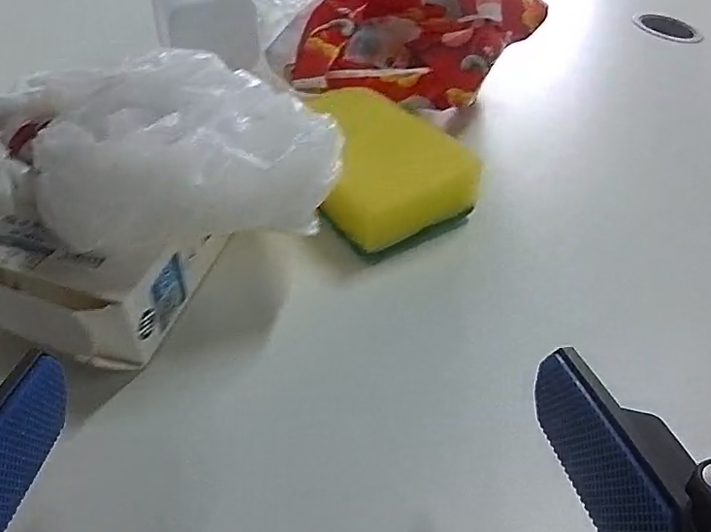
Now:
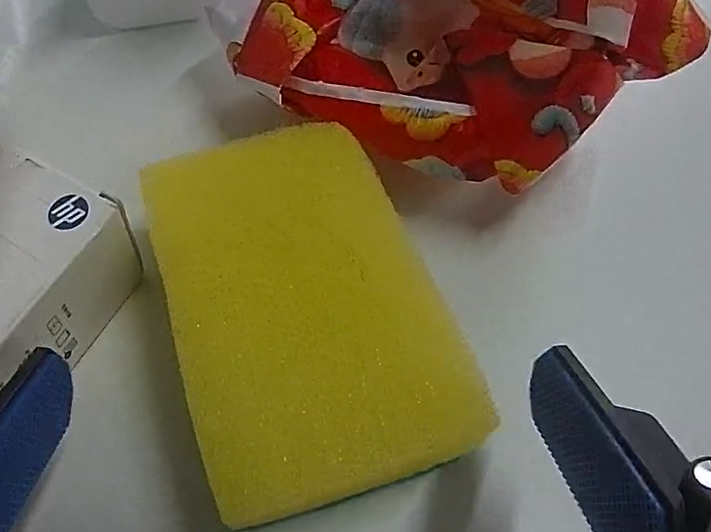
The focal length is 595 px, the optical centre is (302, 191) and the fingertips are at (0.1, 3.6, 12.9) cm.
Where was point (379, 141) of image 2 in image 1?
[385, 92]
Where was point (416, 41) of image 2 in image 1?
[390, 51]
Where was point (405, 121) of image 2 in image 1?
[396, 80]
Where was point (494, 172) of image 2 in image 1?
[447, 97]
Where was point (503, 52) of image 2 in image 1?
[438, 40]
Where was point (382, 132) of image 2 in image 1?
[385, 87]
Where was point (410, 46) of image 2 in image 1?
[387, 54]
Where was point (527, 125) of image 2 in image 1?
[458, 67]
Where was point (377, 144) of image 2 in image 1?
[385, 93]
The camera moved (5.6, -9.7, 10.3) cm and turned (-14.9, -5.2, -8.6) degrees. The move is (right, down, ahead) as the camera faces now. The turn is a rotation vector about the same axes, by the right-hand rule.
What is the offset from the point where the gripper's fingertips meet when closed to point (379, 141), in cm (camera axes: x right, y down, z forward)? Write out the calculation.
In image 1: (385, 92)
Lens distortion: small
With the camera's turn undone = (385, 92) rotated by (14.9, 5.2, 8.6) degrees = (478, -62)
Disparity in y = -62 - 141 = -203 px
Pixels from centre = -62 - 191 = -253 px
Depth = (focal length * move down - pixels from centre * move ahead) / disparity = (595 * (-9.7) - (-253) * 10.3) / (-203) = (-5771.5 - (-2605.9)) / (-203) = -3165.6 / (-203) = 15.6 cm
Right of the camera = (x - centre x) * depth / focal length = (379 - 302) * 15.6 / 595 = 2.0 cm
Down from the camera = (y - centre y) * depth / focal length = (141 - 191) * 15.6 / 595 = -1.3 cm
Offset = (right, down, depth) - fingertips = (2.0, -1.3, 15.6) - (0.1, 3.6, 12.9) = (1.9, -4.9, 2.7) cm
Between the fingers? no
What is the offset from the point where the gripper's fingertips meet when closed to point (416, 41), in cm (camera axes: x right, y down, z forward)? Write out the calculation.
In image 1: (390, 51)
Lens distortion: small
With the camera's turn undone = (390, 51) rotated by (14.9, 5.2, 8.6) degrees = (493, -110)
Disparity in y = -110 - 41 = -151 px
Pixels from centre = -110 - 191 = -301 px
Depth = (focal length * move down - pixels from centre * move ahead) / disparity = (595 * (-9.7) - (-301) * 10.3) / (-151) = (-5771.5 - (-3100.3)) / (-151) = -2671.2 / (-151) = 17.7 cm
Right of the camera ≈ 3.5 cm
Down from the camera ≈ -4.6 cm
Offset = (right, down, depth) - fingertips = (3.5, -4.6, 17.7) - (0.1, 3.6, 12.9) = (3.4, -8.2, 4.8) cm
Between the fingers? no
